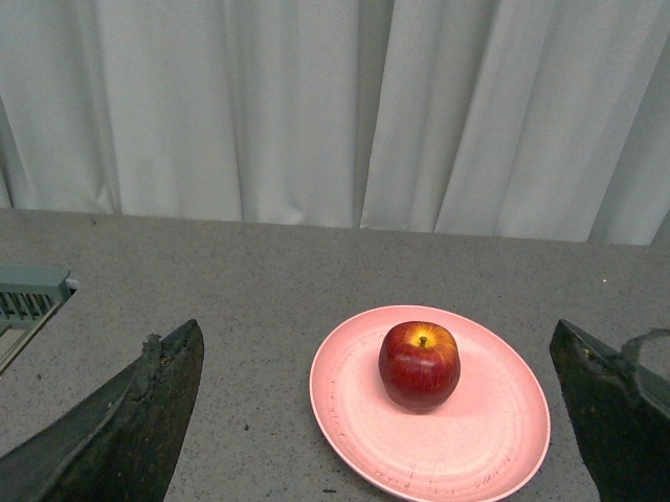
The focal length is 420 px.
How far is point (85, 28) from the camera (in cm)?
56.5
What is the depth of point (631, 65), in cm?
55.6
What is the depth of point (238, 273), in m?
0.584
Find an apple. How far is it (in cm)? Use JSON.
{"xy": [420, 361], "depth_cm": 36.5}
